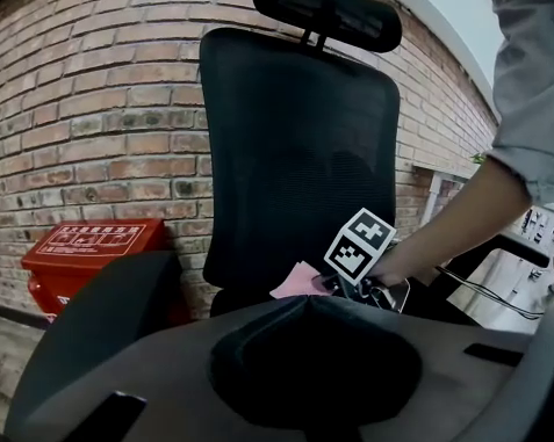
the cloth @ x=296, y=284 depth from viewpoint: 363 mm
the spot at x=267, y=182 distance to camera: 333 mm
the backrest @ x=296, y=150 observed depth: 337 mm
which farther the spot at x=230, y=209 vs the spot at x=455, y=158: the spot at x=455, y=158
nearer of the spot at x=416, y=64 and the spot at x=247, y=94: the spot at x=247, y=94
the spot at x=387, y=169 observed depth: 393 mm
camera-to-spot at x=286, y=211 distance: 355 mm
